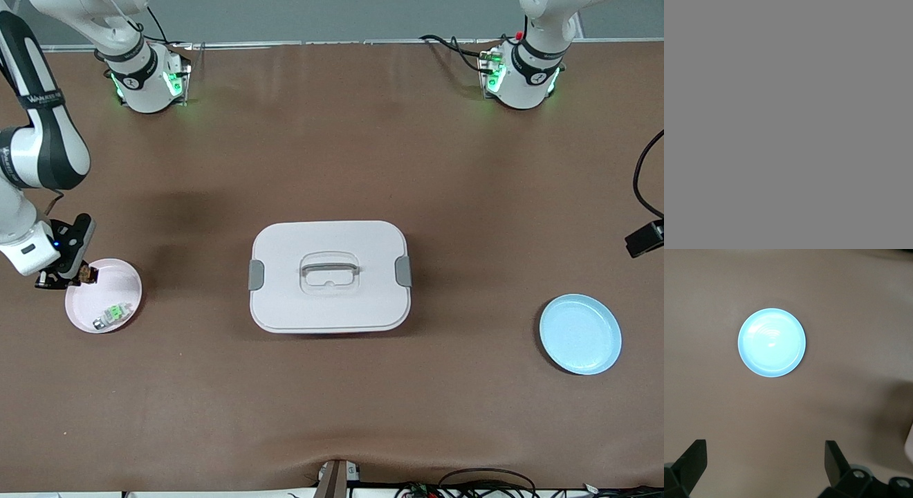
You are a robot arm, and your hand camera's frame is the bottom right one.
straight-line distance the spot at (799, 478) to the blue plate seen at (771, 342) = 41.9 centimetres
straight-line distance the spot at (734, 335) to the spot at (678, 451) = 41.8 centimetres
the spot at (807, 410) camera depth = 58.3 centimetres
